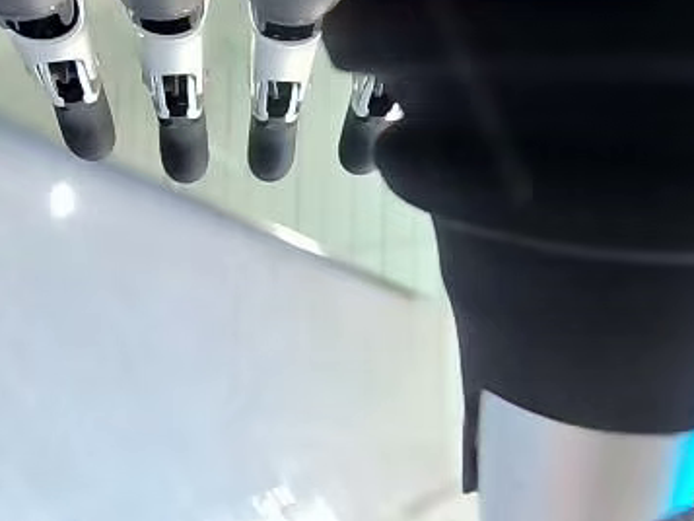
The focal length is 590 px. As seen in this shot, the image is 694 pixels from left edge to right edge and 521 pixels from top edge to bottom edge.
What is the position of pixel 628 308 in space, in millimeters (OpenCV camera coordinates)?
(27, 5, 59)

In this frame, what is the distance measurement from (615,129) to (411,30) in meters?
0.020

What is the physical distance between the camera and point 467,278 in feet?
0.220

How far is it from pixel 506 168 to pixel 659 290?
18mm

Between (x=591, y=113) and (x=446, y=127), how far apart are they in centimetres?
1.3

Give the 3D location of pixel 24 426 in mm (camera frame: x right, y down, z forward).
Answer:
(-85, 44, 147)

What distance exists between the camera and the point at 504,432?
7.3cm

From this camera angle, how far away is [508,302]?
0.064 m

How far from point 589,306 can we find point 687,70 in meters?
0.023

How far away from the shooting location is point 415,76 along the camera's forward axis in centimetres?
5.7

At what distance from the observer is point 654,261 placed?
55 millimetres

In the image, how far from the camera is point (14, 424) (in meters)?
0.145

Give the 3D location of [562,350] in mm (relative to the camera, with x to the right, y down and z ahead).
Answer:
(22, 9, 63)

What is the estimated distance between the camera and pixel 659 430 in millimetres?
66

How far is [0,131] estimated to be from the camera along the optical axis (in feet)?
0.497

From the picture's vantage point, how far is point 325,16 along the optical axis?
6.3 centimetres
